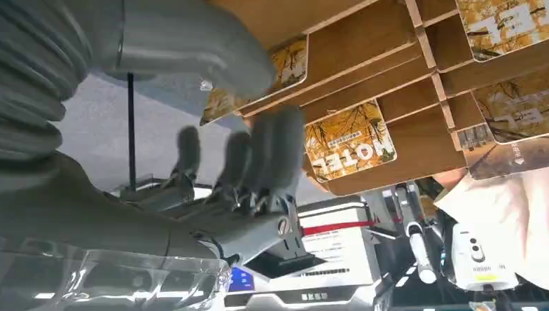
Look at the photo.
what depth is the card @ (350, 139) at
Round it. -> 19 centimeters
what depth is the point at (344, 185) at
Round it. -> 24 centimeters
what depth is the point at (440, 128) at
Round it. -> 21 centimeters
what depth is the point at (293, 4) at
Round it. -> 14 centimeters
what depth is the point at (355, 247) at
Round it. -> 619 centimeters
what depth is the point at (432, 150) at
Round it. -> 21 centimeters
